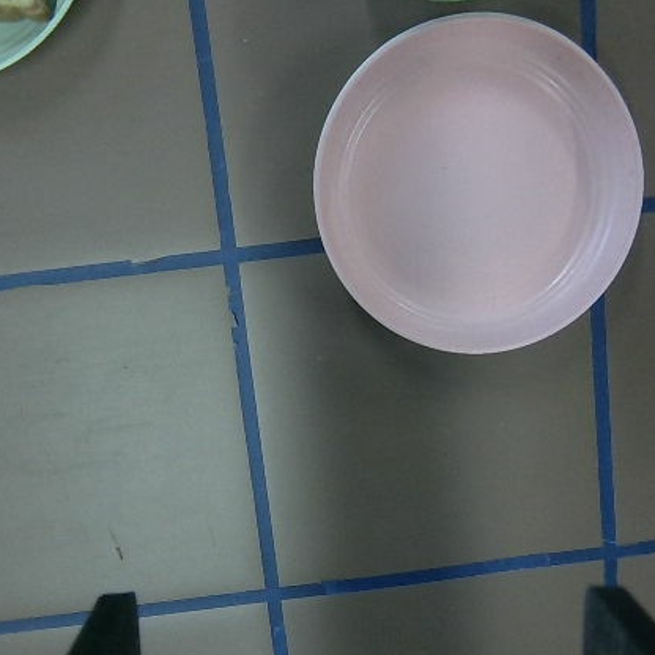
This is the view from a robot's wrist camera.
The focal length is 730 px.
1. From the camera, how far is the pink plate at pixel x=479, y=169?
A. 18.4 inches
B. 28.4 inches
A. 18.4 inches
2. Grasp planning: width of the pink plate at pixel x=479, y=169?
A. 3.2 inches
B. 7.9 inches
C. 5.0 inches
D. 12.5 inches
B. 7.9 inches
